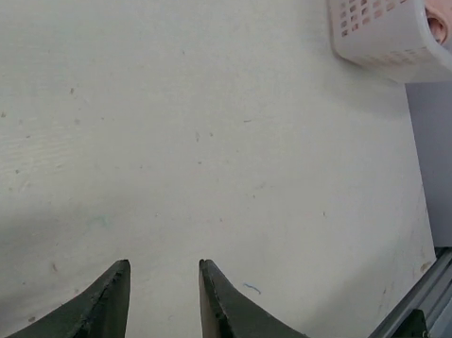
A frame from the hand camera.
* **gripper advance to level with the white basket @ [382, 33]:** 0.293 meters
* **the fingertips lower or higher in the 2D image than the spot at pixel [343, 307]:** higher
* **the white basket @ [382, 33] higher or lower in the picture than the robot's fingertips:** higher
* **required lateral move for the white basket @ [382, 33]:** right
